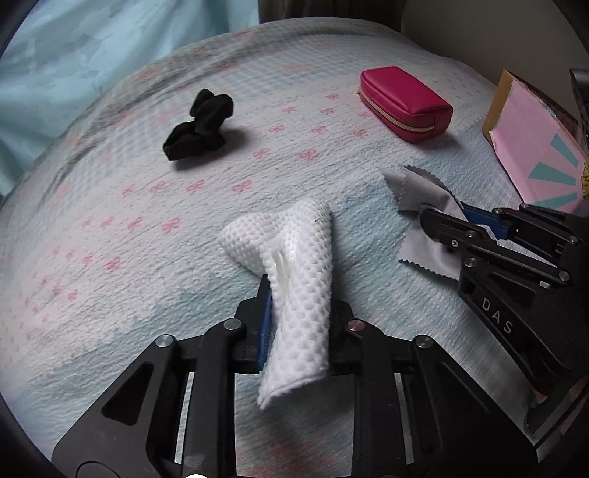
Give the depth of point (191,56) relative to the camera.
11.4 in
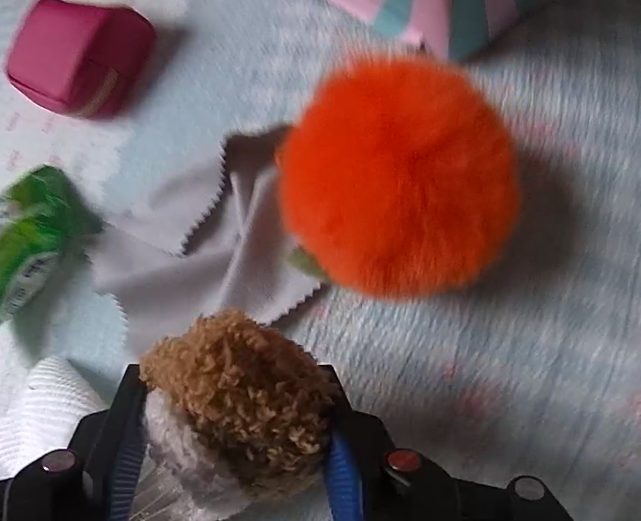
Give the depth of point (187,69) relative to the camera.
8.0 in
